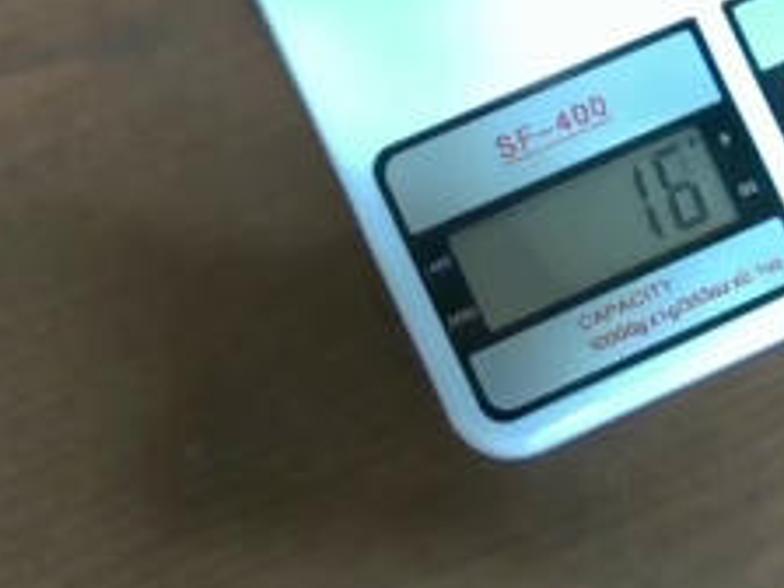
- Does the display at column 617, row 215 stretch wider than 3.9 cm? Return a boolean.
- False
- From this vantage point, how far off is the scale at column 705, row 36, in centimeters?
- 21.6 cm
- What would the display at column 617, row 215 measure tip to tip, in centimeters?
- 5.1 cm
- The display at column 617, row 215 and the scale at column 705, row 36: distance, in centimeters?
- 3.9 cm
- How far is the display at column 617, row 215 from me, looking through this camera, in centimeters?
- 21.2 cm
